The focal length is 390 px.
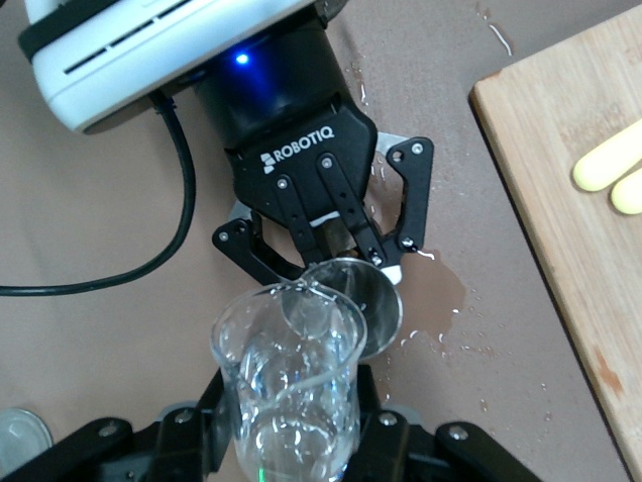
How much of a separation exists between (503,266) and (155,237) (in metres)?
0.26

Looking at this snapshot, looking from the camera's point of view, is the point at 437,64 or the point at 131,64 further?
the point at 437,64

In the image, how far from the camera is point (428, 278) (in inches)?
10.62

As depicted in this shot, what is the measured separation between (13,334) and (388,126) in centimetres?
35.5

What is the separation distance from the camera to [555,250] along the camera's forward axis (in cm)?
23.9

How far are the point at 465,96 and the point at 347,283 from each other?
172mm

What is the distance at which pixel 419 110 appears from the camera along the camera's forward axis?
0.880 ft

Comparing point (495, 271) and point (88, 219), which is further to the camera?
point (88, 219)

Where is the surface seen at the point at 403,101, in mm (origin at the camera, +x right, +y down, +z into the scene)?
(57, -96, 270)

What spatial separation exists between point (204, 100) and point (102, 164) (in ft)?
0.68

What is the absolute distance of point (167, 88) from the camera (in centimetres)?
13.7

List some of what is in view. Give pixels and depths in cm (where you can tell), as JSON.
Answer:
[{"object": "cup", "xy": [368, 302], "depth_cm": 16.9}, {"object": "puddle", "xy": [438, 292], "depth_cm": 26.9}, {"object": "clear glass beaker", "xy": [289, 378]}]

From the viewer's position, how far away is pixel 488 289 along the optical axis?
0.26 meters

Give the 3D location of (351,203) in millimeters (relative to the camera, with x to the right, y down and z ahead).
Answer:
(13, -15, 163)

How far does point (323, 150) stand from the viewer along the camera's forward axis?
16.0cm

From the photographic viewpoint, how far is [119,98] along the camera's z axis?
4.83 inches

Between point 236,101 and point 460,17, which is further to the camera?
point 460,17

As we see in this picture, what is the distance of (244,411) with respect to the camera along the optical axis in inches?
5.31
